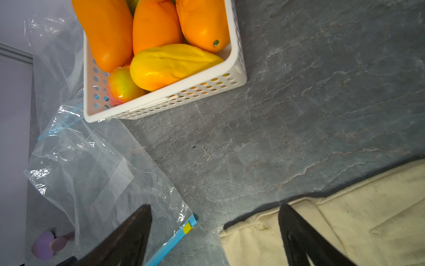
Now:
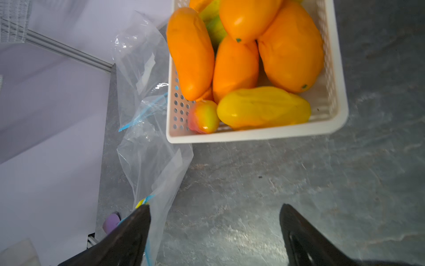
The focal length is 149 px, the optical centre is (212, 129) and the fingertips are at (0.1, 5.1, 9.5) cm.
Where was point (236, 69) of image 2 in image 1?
[153, 31]
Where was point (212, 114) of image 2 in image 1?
[127, 80]
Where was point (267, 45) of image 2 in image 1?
[179, 2]
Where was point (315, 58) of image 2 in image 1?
[219, 10]
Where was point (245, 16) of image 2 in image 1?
out of view
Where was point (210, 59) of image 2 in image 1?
[126, 24]
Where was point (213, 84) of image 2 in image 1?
[133, 54]
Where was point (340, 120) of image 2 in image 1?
[233, 56]
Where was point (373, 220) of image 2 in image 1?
[285, 162]
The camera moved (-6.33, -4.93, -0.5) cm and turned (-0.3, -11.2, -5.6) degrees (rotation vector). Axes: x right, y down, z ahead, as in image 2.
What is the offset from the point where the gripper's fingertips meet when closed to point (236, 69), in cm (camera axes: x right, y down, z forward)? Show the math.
Match in image 1: (153, 31)
Lens distortion: small
Without the rotation = (153, 31) rotated by (0.3, 11.2, 5.6) degrees = (194, 31)
Disparity in x = 194 − 236 = -42 px
Pixels from centre = 194 − 212 = -18 px
Depth = (focal length × move right − pixels from centre × move ahead) / disparity = (149 × (-6.33) − (-18) × (-0.5)) / (-42) = (-943.17 − 9) / (-42) = -952.17 / (-42) = 22.7 cm
Right of the camera ≈ 3.6 cm
Down from the camera ≈ -8.6 cm
From the fingertips = (right, down, depth) − fingertips = (3.6, -8.6, 22.7) − (0.1, 5.1, 9.5) = (3.5, -13.7, 13.2) cm
Would closing now pinch that exact spot? no
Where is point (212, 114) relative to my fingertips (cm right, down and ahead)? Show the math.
Match in image 1: (127, 80)
Lens distortion: small
Without the rotation = (127, 80) rotated by (0.3, 11.2, 5.6) degrees = (167, 77)
Disparity in x = 167 − 212 = -45 px
Pixels from centre = 167 − 212 = -45 px
Depth = (focal length × move right − pixels from centre × move ahead) / disparity = (149 × (-6.33) − (-45) × (-0.5)) / (-45) = (-943.17 − 22.5) / (-45) = -965.67 / (-45) = 21.5 cm
Right of the camera ≈ -0.1 cm
Down from the camera ≈ -2.0 cm
From the fingertips = (right, down, depth) − fingertips = (-0.1, -2.0, 21.5) − (0.1, 5.1, 9.5) = (-0.2, -7.1, 12.0) cm
Would closing now pinch that exact spot? no
